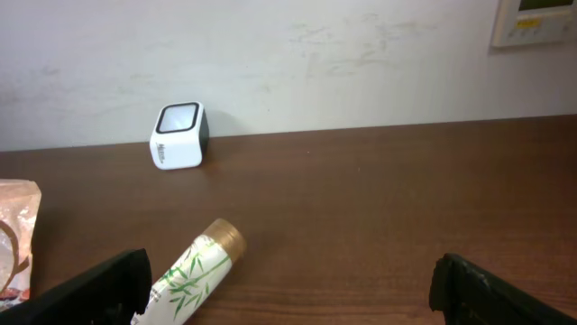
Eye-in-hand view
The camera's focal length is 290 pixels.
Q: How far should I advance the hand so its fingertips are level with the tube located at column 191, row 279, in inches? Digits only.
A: 5
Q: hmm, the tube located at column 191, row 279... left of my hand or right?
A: left
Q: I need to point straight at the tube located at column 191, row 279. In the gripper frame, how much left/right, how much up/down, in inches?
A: left 3, down 5
